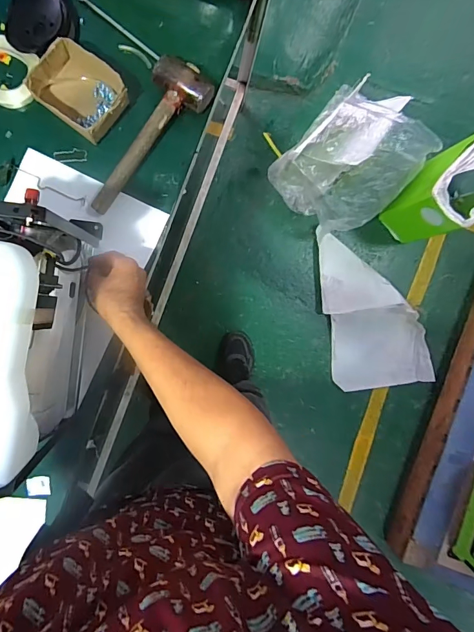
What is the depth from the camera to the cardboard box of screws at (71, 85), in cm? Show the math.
Edge pixels: (41, 58), (119, 117)
Actual size across the view ~ 16.2 cm
Size in the image = sqrt((119 - 41)**2 + (117 - 58)**2) = 98 px
Focal length ~ 380 px
Distance = focal length * actual size / size in the image = 380 * 16.2 / 98 = 62.8 cm
